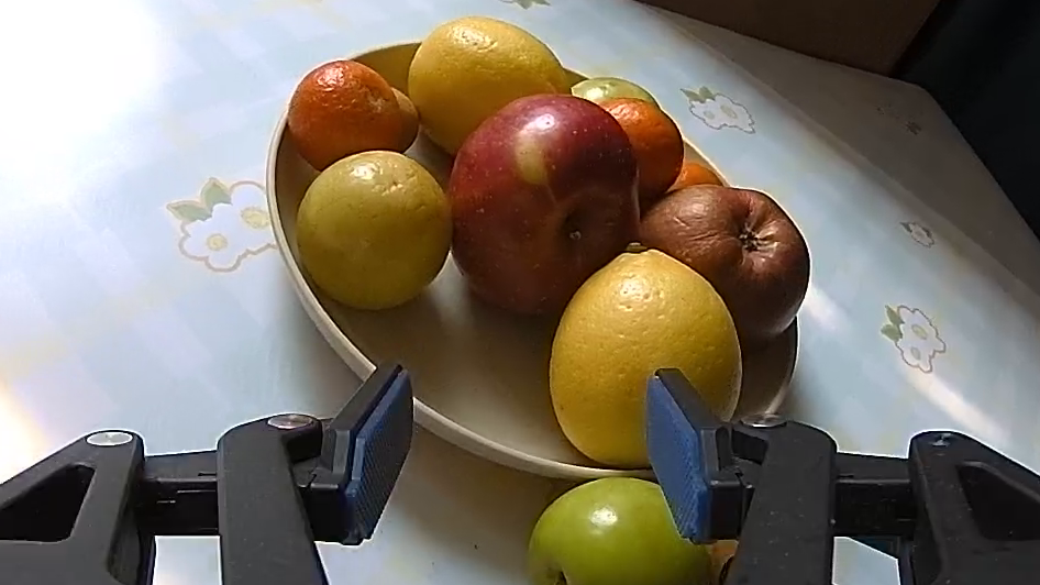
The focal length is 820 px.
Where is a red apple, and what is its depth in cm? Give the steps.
Position in the image: (543, 183)
Endpoints: (541, 96), (546, 312)
Size in pixels = √((546 - 541)² + (312 - 96)²) = 216 px
Actual size ≈ 6.5 cm
Depth = focal length · actual size / size in pixels = 820 · 6.5 / 216 = 24.7 cm
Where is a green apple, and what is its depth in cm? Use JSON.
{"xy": [605, 550], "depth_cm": 18.2}
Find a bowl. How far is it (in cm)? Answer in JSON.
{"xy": [476, 361], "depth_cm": 25.4}
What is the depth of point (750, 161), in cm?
42.3
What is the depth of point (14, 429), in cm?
17.6
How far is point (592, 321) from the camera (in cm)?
22.1
